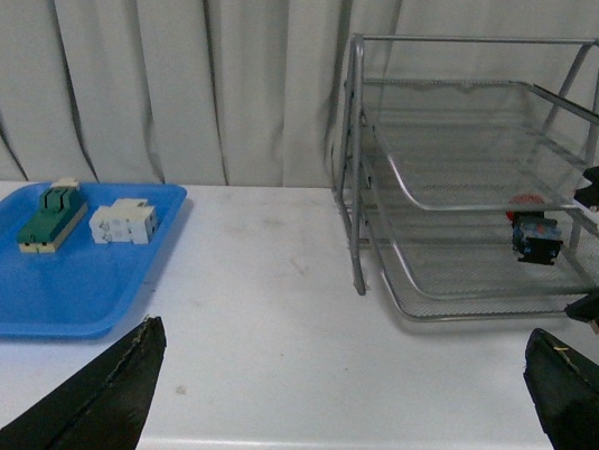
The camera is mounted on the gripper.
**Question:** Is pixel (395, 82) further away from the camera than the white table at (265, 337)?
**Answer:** Yep

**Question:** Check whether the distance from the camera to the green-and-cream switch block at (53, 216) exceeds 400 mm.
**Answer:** Yep

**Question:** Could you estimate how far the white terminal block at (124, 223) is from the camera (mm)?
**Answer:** 566 mm

